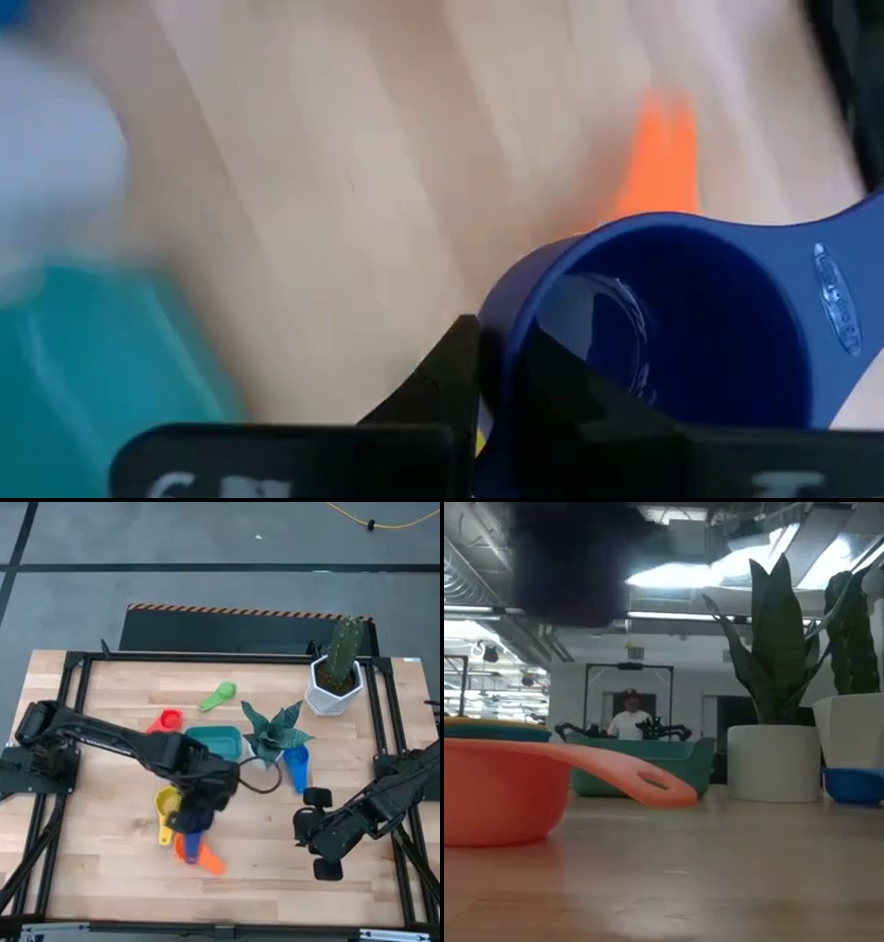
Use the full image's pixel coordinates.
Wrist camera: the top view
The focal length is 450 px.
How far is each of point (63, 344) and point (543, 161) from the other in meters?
0.282

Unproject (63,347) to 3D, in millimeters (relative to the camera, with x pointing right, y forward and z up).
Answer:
(-208, 241, -51)

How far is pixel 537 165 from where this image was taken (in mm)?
250

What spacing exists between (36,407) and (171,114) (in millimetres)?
172

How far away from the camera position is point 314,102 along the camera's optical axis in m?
0.242

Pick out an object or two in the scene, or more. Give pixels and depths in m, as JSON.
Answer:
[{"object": "dark blue measuring cup", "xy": [663, 326], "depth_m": 0.129}]

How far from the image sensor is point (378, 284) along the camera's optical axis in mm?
250

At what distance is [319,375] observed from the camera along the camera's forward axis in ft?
0.824

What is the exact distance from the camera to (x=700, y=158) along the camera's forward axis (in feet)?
0.837

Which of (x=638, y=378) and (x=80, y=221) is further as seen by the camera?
(x=80, y=221)

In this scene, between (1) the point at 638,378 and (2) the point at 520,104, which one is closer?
(1) the point at 638,378

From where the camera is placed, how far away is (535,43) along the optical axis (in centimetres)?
24.5

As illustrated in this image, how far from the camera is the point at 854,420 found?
26.8 cm

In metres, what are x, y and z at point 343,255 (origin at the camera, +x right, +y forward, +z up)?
(-0.057, 0.248, -0.001)

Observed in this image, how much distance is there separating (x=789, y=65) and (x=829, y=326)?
223mm

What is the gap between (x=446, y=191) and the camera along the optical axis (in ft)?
0.816

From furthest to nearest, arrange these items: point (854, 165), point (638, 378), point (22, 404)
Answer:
point (854, 165) → point (22, 404) → point (638, 378)

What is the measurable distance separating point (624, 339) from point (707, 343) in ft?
0.074
